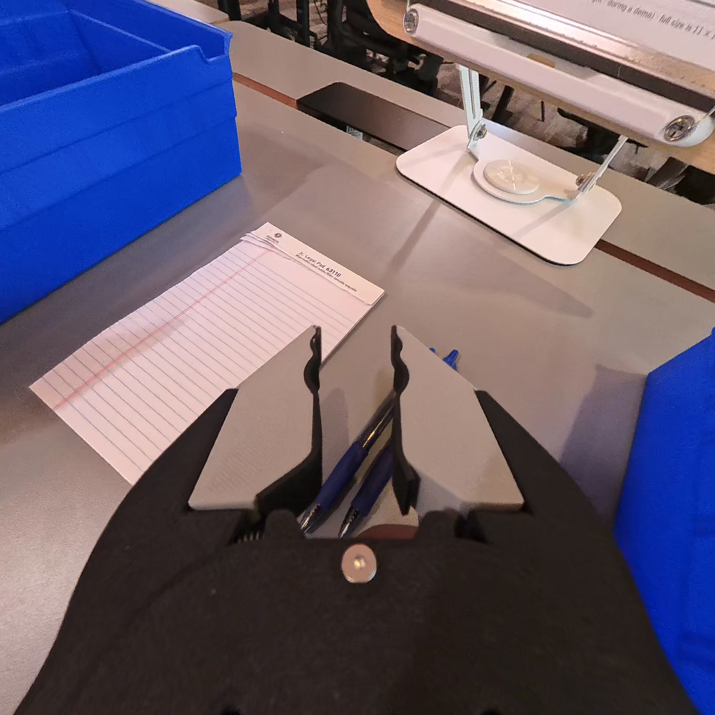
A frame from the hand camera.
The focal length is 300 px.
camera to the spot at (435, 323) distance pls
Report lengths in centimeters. 24 centimeters
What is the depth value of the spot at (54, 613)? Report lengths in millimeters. 136 millimeters
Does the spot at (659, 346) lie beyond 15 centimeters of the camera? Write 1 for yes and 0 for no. 1
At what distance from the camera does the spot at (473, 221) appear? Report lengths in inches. 12 inches
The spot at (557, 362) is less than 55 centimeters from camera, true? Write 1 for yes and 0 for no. 1
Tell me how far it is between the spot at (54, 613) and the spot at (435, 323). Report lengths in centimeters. 27 centimeters
